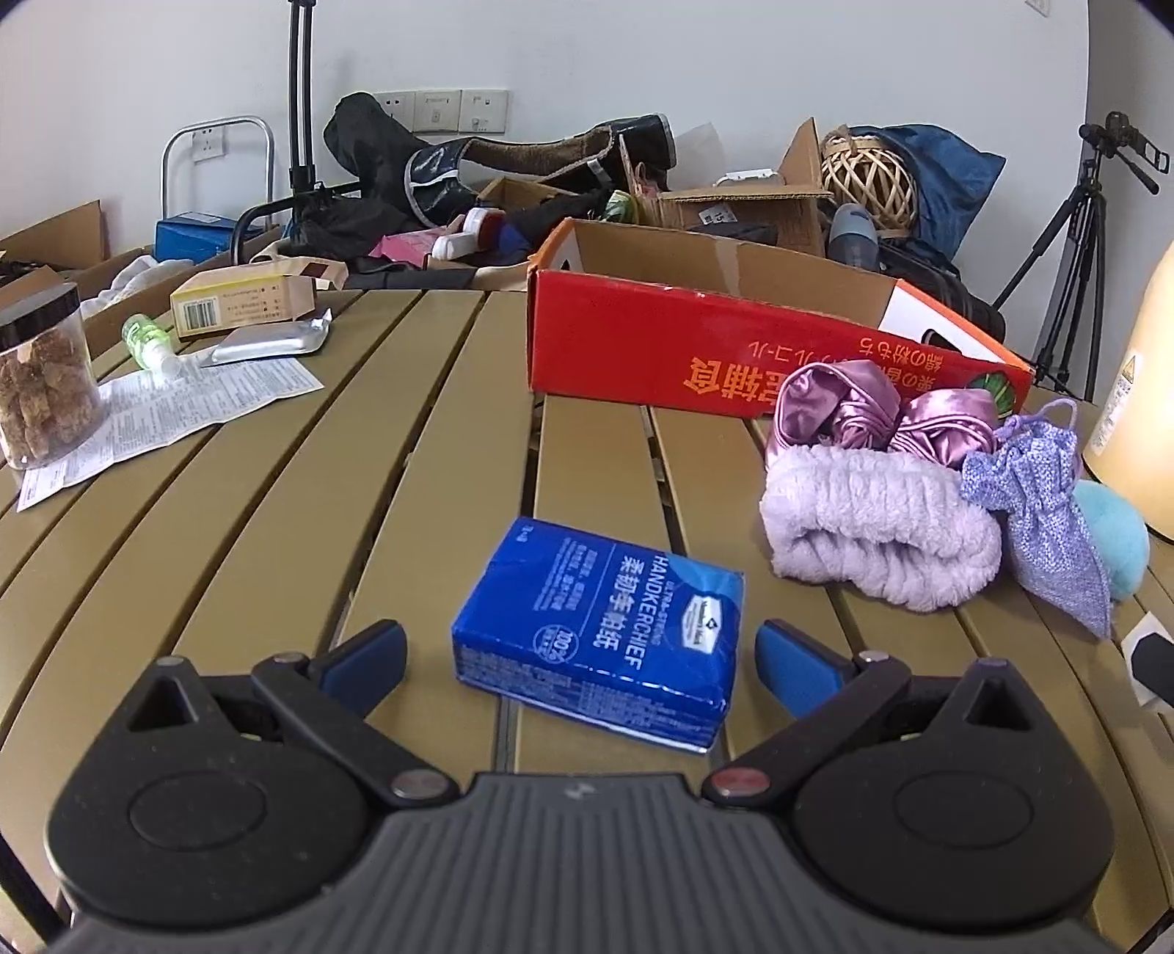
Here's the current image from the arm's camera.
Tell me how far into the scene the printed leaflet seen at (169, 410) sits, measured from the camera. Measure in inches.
10.3 inches.
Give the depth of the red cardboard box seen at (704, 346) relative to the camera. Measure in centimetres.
28.0 centimetres.
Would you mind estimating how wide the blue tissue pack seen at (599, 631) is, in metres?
0.074 metres.
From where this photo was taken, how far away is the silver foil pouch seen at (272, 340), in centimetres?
33.3 centimetres.
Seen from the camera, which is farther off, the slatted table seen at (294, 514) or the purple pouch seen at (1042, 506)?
The slatted table.
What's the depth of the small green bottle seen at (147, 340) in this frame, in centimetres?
29.4 centimetres.
